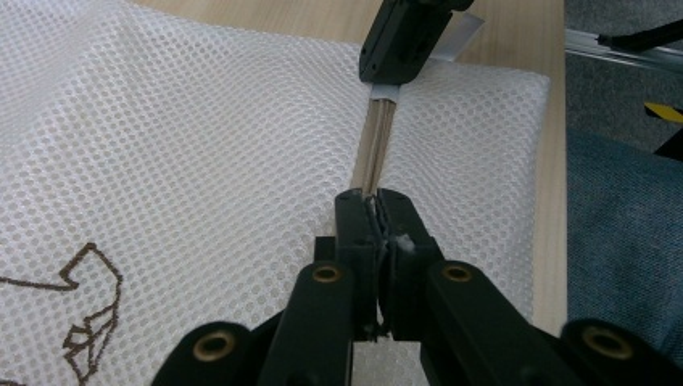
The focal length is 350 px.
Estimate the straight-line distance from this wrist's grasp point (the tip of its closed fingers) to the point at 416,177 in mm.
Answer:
39

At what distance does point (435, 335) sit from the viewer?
0.231 ft

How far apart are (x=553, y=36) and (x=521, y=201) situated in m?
0.115

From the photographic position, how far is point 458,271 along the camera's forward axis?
0.230 feet

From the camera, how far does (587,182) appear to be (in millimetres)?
211

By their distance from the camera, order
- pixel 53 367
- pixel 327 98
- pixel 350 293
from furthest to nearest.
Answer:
pixel 327 98 > pixel 53 367 > pixel 350 293

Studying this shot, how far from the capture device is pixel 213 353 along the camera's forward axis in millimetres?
55

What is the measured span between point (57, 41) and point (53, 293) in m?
0.127

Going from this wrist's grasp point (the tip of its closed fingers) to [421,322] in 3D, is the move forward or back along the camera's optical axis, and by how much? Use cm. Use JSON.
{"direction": "back", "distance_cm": 3.6}

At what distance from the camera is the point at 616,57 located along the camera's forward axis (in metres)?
1.134

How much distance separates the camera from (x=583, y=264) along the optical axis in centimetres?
20.3

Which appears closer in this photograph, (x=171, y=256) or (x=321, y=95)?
(x=171, y=256)

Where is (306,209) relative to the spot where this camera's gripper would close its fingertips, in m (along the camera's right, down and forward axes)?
(-0.024, -0.001, 0.028)

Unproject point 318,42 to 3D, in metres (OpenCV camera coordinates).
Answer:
(-0.012, -0.076, 0.176)

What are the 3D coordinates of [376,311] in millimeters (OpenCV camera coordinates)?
(8, 26, 78)

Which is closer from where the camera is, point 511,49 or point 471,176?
point 471,176

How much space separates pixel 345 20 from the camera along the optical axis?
19.4 centimetres

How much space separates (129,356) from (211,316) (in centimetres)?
3.0

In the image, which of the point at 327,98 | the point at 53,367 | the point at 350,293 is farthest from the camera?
the point at 327,98

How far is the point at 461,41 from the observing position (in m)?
0.172

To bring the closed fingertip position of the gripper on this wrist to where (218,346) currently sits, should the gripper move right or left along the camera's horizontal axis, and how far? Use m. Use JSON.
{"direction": "left", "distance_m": 0.030}

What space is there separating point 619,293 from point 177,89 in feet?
0.860

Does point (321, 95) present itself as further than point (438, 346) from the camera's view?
Yes

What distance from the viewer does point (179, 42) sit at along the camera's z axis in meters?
0.174

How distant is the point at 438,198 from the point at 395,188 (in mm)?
18

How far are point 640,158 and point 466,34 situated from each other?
5.86 inches

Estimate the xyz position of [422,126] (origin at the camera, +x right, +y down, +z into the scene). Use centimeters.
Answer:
(3.6, -2.9, 15.4)
